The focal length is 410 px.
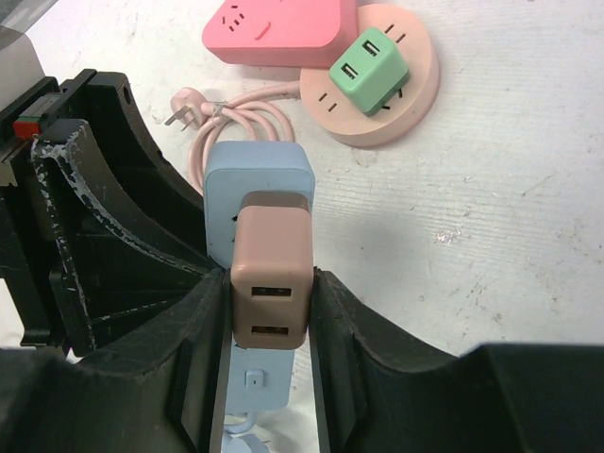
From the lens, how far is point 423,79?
28.1cm

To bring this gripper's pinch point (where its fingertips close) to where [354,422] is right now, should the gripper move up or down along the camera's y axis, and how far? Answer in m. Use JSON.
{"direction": "down", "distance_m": 0.017}

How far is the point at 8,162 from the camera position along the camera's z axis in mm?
116

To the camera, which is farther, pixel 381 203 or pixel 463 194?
pixel 381 203

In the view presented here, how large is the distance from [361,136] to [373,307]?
0.13 m

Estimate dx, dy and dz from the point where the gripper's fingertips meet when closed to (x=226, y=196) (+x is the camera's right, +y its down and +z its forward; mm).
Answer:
(-18, -30, 11)

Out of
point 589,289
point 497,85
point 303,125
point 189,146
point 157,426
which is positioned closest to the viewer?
point 157,426

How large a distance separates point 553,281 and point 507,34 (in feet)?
0.56

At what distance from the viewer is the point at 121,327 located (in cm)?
16.5

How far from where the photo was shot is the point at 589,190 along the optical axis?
0.26 meters

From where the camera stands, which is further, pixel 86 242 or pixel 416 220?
pixel 416 220

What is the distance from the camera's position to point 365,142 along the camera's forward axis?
0.31 metres

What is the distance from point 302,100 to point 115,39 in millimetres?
302

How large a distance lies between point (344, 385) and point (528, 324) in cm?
22.7

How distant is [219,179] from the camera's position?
156 mm

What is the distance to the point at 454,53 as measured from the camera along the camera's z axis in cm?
30.5

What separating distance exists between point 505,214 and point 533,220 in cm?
1.7

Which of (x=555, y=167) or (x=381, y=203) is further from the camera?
(x=381, y=203)

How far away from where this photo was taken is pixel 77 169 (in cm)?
12.0

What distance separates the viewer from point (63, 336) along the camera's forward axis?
160mm

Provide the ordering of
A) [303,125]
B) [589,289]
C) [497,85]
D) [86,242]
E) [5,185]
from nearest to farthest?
[5,185] < [86,242] < [589,289] < [497,85] < [303,125]

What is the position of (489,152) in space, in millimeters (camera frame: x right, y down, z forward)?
(128, -51, 287)

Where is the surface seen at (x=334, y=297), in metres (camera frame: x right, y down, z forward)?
(0.008, 0.019, 0.110)

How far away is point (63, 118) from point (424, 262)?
241mm

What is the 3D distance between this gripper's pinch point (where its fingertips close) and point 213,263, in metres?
0.03

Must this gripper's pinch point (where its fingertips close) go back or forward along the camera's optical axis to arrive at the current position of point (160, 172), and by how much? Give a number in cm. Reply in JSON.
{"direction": "forward", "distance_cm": 3.2}

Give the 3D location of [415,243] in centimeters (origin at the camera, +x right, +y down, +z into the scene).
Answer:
(8.1, 1.2, 30.0)
